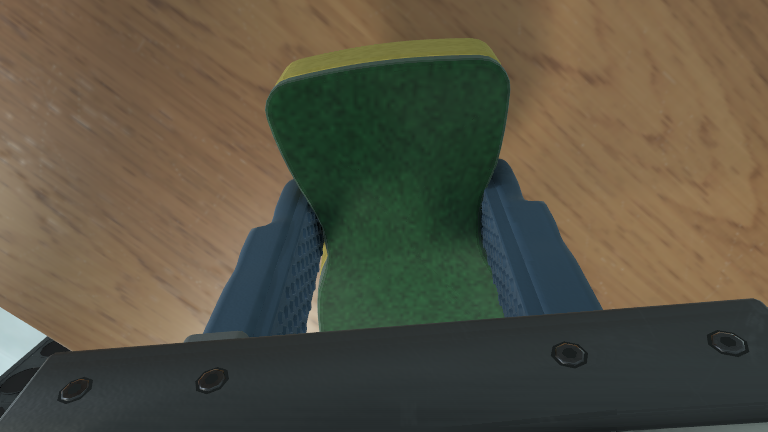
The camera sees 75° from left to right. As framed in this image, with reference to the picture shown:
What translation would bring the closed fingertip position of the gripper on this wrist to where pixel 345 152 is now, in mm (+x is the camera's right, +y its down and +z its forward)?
(-15, -10, -28)

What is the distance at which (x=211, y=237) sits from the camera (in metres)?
0.26

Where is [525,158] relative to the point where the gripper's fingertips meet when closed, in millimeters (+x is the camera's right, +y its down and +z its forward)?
(63, -21, 78)

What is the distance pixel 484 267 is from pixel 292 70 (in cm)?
8.0

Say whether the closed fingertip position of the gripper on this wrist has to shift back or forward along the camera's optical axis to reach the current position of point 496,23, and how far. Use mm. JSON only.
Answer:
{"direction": "forward", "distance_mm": 58}

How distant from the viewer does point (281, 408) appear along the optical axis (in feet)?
0.22

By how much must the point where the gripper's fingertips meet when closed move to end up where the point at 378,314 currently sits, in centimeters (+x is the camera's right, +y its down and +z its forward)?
(-0.6, 3.9, 0.2)

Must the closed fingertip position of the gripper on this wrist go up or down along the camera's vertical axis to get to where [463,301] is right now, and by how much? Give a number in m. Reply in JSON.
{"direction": "down", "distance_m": 0.034}

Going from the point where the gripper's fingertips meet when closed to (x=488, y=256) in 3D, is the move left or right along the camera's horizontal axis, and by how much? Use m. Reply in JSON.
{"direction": "right", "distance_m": 0.024}

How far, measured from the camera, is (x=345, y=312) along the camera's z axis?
164 millimetres

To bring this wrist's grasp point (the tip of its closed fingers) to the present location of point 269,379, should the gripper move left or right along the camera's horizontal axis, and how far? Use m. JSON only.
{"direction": "left", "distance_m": 0.021}

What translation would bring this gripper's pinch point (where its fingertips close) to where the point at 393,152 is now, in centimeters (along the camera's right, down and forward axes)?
(-0.2, -1.0, -2.7)

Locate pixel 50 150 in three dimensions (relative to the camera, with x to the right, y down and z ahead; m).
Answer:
(-0.165, -0.032, 0.248)

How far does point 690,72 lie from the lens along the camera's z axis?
0.740 ft

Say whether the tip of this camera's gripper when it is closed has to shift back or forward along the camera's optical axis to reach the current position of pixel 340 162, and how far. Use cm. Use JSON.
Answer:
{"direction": "back", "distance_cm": 2.6}

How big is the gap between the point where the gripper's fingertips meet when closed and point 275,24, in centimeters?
11.3

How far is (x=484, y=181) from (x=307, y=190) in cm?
4.9

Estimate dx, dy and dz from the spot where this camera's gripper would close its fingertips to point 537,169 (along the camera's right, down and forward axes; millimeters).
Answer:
(70, -16, 79)

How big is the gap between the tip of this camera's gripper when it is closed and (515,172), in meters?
0.10

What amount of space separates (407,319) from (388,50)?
0.09 m
